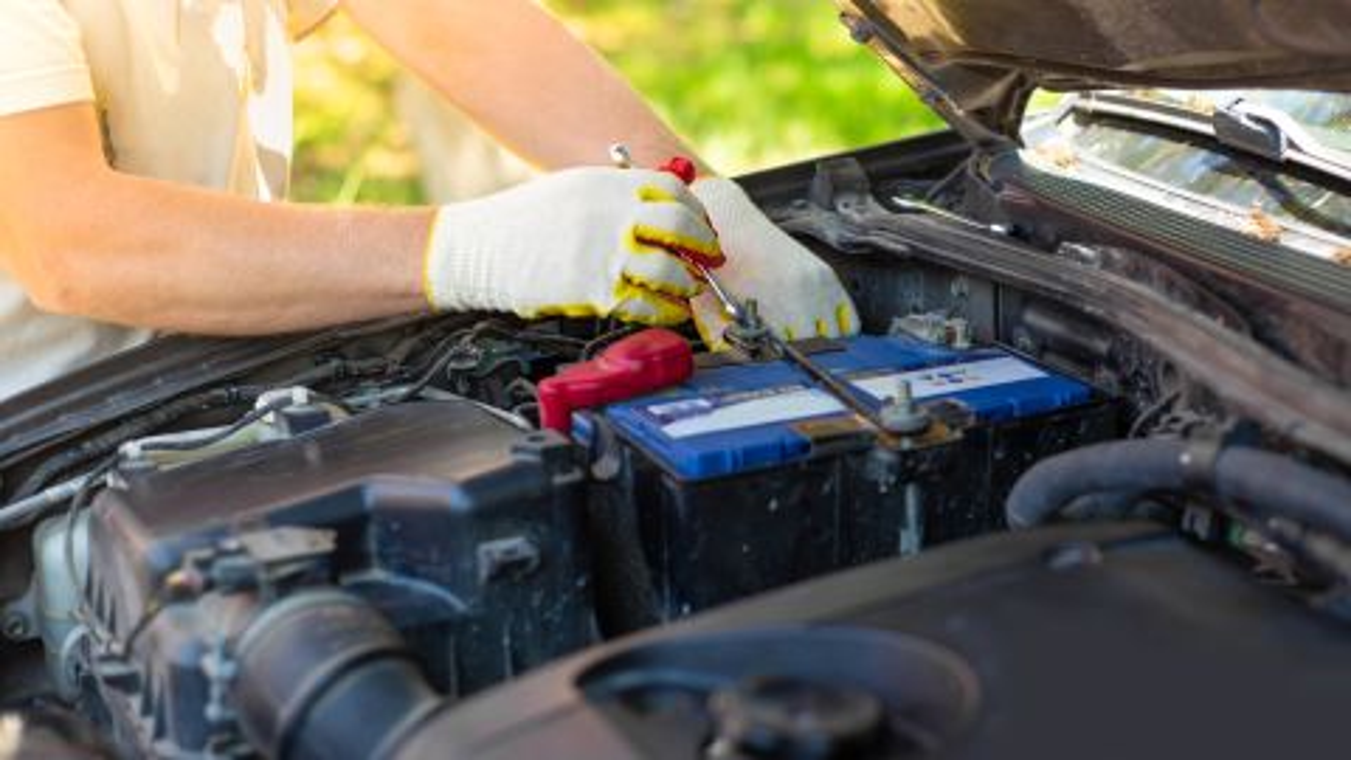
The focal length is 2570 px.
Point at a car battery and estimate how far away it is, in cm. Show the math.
Pixel: (823, 465)
Edge pixels: (603, 516), (1115, 403)
Size in the image = √((1115 - 603)² + (516 - 403)²) = 524 px
Physical size ≈ 23.6 cm
Distance from the camera = focal length × physical size / size in the image = 2570 × 23.6 / 524 = 115.7 cm
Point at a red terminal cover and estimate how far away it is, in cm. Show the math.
Pixel: (617, 375)
Edge pixels: (541, 409), (688, 344)
Size in the image = √((688 - 541)² + (409 - 344)²) = 161 px
Physical size ≈ 7.5 cm
Distance from the camera = focal length × physical size / size in the image = 2570 × 7.5 / 161 = 119.7 cm
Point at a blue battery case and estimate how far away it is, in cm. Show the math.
Pixel: (789, 398)
Edge pixels: (575, 432), (1087, 387)
Size in the image = √((1087 - 575)² + (432 - 387)²) = 514 px
Physical size ≈ 23.8 cm
Distance from the camera = focal length × physical size / size in the image = 2570 × 23.8 / 514 = 119.0 cm
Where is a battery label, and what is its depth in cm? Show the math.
Pixel: (823, 401)
Edge pixels: (651, 418), (1039, 370)
Size in the image = √((1039 - 651)² + (418 - 370)²) = 391 px
Physical size ≈ 17.9 cm
Distance from the camera = focal length × physical size / size in the image = 2570 × 17.9 / 391 = 117.7 cm
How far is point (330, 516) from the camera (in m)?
1.100
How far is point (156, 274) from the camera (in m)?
1.359
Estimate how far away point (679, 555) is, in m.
1.126
